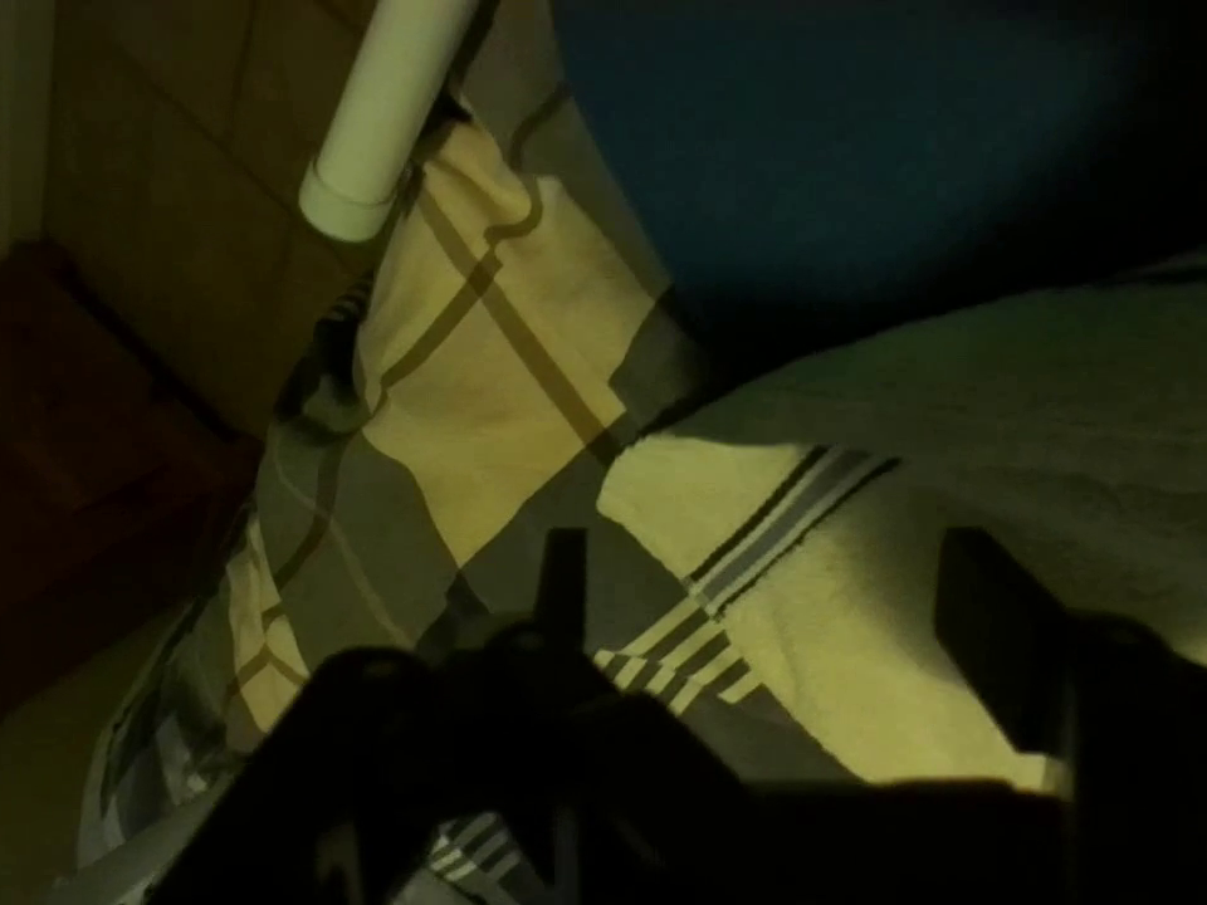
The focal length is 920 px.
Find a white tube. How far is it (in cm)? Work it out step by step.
Position in the image: (340, 196)
Opposite edges: (343, 93), (422, 126)
Size in pixels = √((422 − 343)² + (126 − 93)²) = 86 px
Actual size ≈ 2.9 cm
Depth = focal length × actual size / size in pixels = 920 × 2.9 / 86 = 31.0 cm
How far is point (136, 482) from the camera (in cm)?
155.1
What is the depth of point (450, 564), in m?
0.363
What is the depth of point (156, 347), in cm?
169.1
